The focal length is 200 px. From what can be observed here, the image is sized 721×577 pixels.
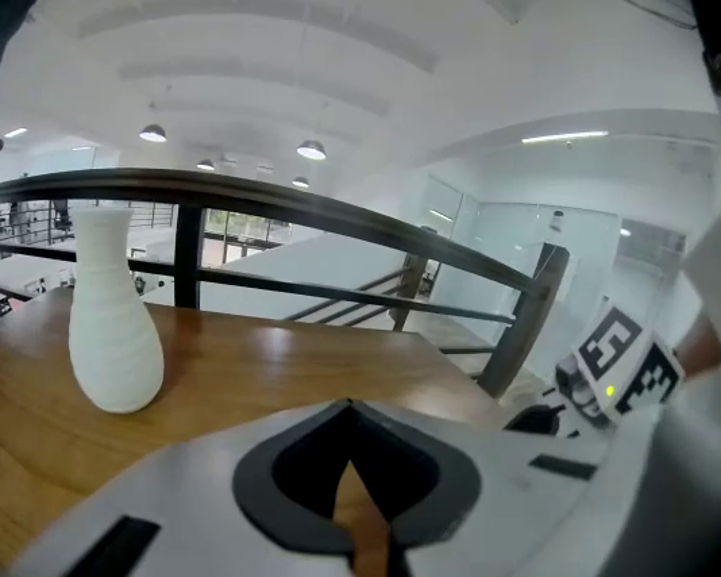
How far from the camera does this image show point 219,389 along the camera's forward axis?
206 mm

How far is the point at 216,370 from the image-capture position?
233 mm

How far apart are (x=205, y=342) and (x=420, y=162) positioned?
3.08 meters

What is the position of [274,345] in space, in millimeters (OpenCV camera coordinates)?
(-156, 104, 342)

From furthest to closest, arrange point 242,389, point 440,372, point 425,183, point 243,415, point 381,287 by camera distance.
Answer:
1. point 425,183
2. point 381,287
3. point 440,372
4. point 242,389
5. point 243,415

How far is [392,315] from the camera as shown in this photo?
2.48 m

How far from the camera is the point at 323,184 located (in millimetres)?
5279

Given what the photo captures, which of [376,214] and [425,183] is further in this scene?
[425,183]

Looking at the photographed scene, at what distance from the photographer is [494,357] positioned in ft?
3.42

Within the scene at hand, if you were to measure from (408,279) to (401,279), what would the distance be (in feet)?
0.26

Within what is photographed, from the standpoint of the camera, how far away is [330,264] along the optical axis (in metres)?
2.09

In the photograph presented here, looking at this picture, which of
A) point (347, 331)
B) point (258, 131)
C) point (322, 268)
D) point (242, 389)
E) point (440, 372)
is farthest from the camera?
point (258, 131)

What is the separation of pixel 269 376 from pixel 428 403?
0.26m

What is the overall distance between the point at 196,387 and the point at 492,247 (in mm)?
4107

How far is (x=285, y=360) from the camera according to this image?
1.024ft

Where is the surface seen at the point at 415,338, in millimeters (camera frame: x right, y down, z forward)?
(154, 138, 552)

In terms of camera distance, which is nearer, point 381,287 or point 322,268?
point 322,268

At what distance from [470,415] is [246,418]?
34.0cm

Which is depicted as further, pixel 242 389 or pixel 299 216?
pixel 299 216

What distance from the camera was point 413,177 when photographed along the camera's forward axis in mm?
3012

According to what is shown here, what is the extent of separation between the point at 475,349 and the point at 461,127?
85.71 inches

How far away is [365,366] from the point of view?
359mm

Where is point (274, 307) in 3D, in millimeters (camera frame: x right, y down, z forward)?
(-858, 186, 1920)
